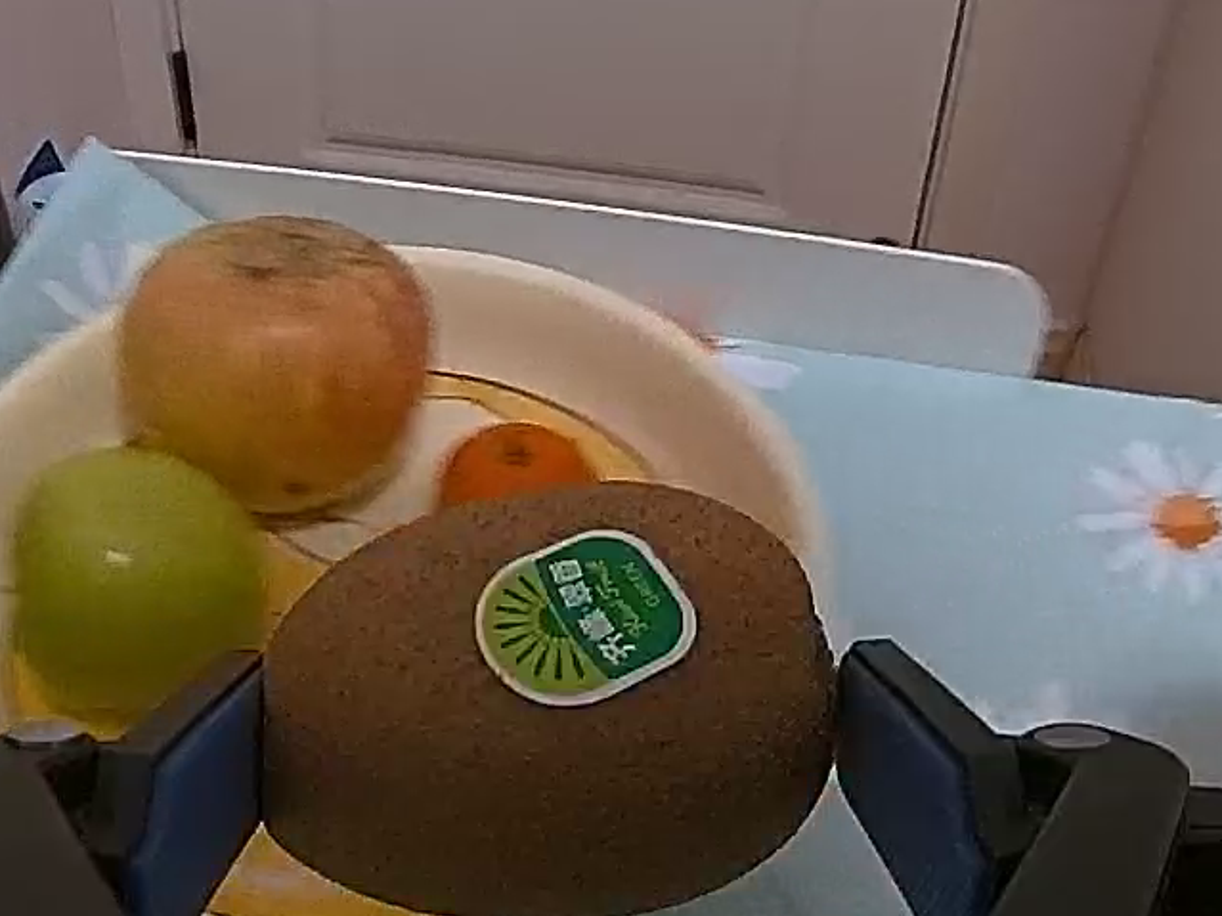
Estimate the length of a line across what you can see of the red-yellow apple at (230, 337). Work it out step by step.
Real size ≈ 7.0 cm
Edges: (133, 289), (410, 427)
Apparent size = √((410 − 133)² + (427 − 289)²) = 309 px
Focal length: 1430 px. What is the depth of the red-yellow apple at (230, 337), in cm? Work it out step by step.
Depth = focal length × real size ÷ apparent size = 1430 × 7.0 ÷ 309 = 32.4 cm
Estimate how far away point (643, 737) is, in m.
0.13
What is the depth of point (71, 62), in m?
1.32
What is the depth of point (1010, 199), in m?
1.36
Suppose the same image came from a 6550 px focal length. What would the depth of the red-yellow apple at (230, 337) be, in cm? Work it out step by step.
Depth = focal length × real size ÷ apparent size = 6550 × 7.0 ÷ 309 = 148.4 cm
